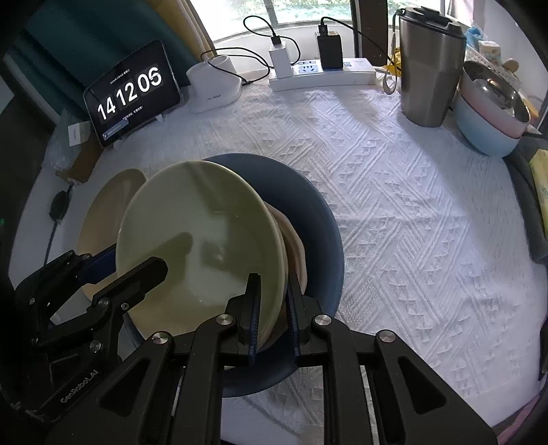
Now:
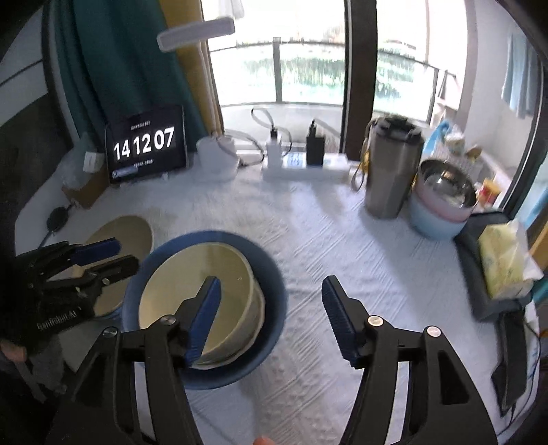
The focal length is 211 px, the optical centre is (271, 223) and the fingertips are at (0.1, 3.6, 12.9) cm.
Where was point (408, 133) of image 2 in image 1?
[448, 23]
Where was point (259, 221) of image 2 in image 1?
[278, 139]
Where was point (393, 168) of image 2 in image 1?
[434, 64]
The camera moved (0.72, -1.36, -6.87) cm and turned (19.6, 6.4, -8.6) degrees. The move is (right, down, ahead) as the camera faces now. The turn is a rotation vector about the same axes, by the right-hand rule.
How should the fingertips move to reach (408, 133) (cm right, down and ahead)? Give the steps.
Match in image 1: (448, 23)
Lens distortion: too large to triangulate
Estimated depth: about 22.7 cm
Right of the camera: about 19.1 cm
Down from the camera: about -12.5 cm
From the fingertips = (right, down, depth) - fingertips = (19.1, -12.5, 22.7) - (0.1, 3.6, 12.9) = (19.0, -16.1, 9.8) cm
Between the fingers? no
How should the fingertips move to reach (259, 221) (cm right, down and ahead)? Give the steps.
Match in image 1: (278, 139)
Lens distortion: small
Without the rotation = (278, 139) rotated by (-19.6, -6.4, 8.6) degrees = (261, 215)
Shift in y = 215 - 221 = -6 px, too small to triangulate
Estimated depth: about 35.3 cm
Right of the camera = (x - centre x) * depth / focal length = (259 - 271) * 35.3 / 211 = -2.0 cm
Down from the camera = (y - centre y) * depth / focal length = (221 - 223) * 35.3 / 211 = -0.3 cm
From the fingertips = (right, down, depth) - fingertips = (-2.0, -0.3, 35.3) - (0.1, 3.6, 12.9) = (-2.1, -3.9, 22.4) cm
Between the fingers? no
